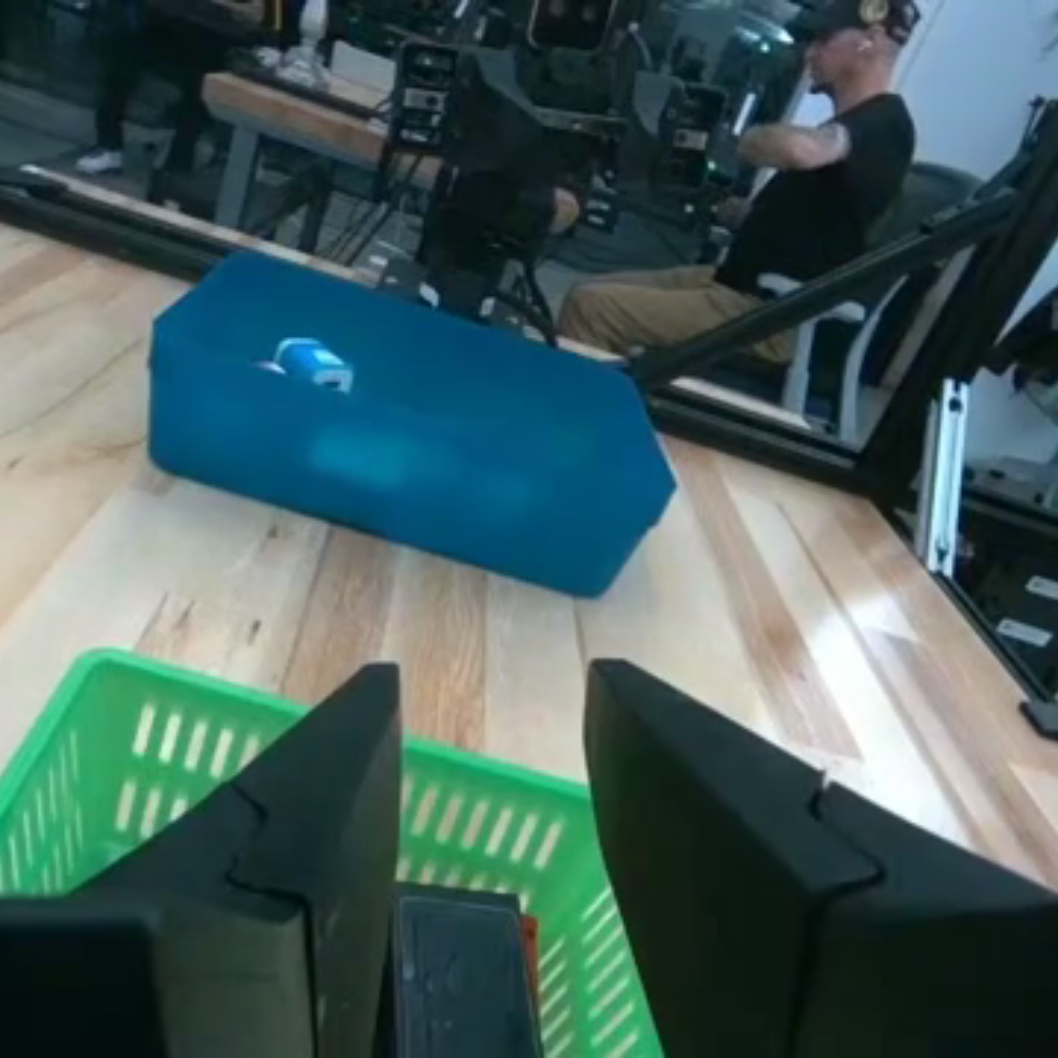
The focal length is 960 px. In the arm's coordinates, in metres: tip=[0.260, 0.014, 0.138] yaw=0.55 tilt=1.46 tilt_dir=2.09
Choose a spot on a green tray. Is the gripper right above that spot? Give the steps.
Green tray: pixel (133, 747)
Going straight down, the gripper lands: below the picture
Error right in the picture: about -0.056 m
Error up in the picture: about 0.114 m
Picture right, in the arm's axes = (cos(yaw), sin(yaw)) = (cos(0.55), sin(0.55)) = (0.853, 0.523)
Picture up, in the arm's axes = (-sin(yaw), cos(yaw)) = (-0.523, 0.853)
Move = error right * picture right + error up * picture up = -0.056 * (0.853, 0.523) + 0.114 * (-0.523, 0.853) = (-0.107, 0.068) m
Goal = tip + move = (0.260, 0.014) + (-0.107, 0.068) = (0.153, 0.082) m
Length of the move = sqrt((-0.107)^2 + 0.068^2) = 0.127 m
Lined up (within 0.02 m)? 0.127 >= 0.02, so no
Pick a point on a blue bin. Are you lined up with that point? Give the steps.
Blue bin: pixel (442, 468)
Going straight down, the gripper lands: below the picture
Error right in the picture: about 0.029 m
Error up in the picture: about 0.328 m
Picture right, in the arm's axes = (cos(yaw), sin(yaw)) = (cos(0.55), sin(0.55)) = (0.853, 0.523)
Picture up, in the arm's axes = (-sin(yaw), cos(yaw)) = (-0.523, 0.853)
Move = error right * picture right + error up * picture up = 0.029 * (0.853, 0.523) + 0.328 * (-0.523, 0.853) = (-0.147, 0.295) m
Goal = tip + move = (0.260, 0.014) + (-0.147, 0.295) = (0.113, 0.309) m
Length of the move = sqrt((-0.147)^2 + 0.295^2) = 0.330 m
Lined up (within 0.02 m)? 0.330 >= 0.02, so no
